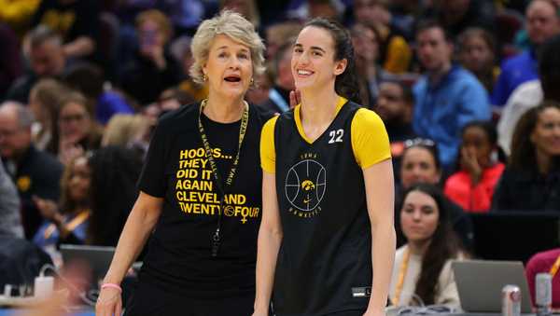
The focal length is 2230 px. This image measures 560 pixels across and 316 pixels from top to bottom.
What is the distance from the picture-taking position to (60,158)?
1997 cm

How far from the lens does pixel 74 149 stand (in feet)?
63.7

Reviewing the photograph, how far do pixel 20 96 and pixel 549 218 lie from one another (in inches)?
403

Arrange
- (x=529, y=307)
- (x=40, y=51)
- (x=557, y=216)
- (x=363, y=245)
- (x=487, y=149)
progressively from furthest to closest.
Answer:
(x=40, y=51) > (x=487, y=149) > (x=557, y=216) > (x=529, y=307) > (x=363, y=245)

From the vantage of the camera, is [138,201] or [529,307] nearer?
[138,201]

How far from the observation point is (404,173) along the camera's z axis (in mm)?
16359

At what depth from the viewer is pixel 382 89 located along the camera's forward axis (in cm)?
1895

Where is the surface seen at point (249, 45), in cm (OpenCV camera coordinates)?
(-12, -46, 914)

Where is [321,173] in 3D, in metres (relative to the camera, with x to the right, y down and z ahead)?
(0.15, 0.06, 8.00)

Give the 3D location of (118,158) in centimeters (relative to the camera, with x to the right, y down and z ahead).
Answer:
(-108, 0, 1487)

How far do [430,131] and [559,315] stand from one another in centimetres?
826

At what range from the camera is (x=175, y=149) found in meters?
9.18

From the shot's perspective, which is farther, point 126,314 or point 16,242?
point 16,242

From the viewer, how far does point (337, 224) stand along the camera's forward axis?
792cm

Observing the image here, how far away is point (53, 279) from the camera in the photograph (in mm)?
12430

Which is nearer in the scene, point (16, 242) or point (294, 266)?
point (294, 266)

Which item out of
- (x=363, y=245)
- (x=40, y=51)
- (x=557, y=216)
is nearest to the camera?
(x=363, y=245)

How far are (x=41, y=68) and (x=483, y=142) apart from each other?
275 inches

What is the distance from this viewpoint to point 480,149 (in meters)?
16.8

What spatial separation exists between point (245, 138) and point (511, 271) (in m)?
2.54

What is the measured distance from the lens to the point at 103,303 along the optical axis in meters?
9.01

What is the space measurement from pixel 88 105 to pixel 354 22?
15.4ft

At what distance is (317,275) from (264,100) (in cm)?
826
